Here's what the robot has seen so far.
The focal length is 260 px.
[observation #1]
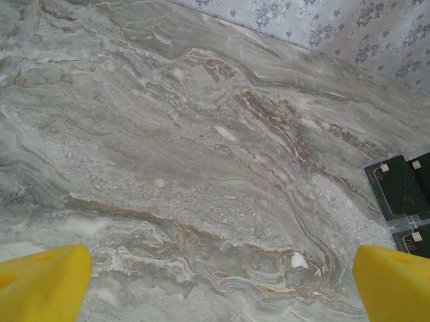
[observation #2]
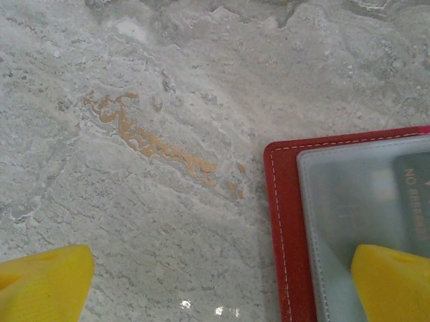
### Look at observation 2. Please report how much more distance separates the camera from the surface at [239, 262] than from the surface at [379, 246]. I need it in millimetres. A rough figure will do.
How much farther the surface at [239, 262] is than the surface at [379, 246] from the camera: 22 mm.

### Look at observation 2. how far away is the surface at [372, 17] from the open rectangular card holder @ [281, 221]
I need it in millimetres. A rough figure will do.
Taking depth into account, the open rectangular card holder @ [281, 221] and the surface at [372, 17] are 90 mm apart.

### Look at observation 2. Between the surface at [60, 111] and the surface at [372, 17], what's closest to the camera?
Of the two, the surface at [60, 111] and the surface at [372, 17], the one nearest the camera is the surface at [372, 17].

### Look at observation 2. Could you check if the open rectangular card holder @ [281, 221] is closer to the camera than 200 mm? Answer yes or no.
yes

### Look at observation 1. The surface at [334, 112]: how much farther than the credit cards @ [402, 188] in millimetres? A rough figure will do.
Relative to the credit cards @ [402, 188], the surface at [334, 112] is further back by 90 mm.

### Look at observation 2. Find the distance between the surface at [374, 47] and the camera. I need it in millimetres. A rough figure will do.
The estimated depth of the surface at [374, 47] from the camera is 104 mm.

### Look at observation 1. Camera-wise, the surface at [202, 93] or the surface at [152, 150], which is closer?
Comparing how far the surface at [202, 93] and the surface at [152, 150] are from the camera, the nearer is the surface at [152, 150].

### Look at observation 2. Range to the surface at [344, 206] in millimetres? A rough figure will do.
From where the picture was taken, the surface at [344, 206] is about 101 mm away.

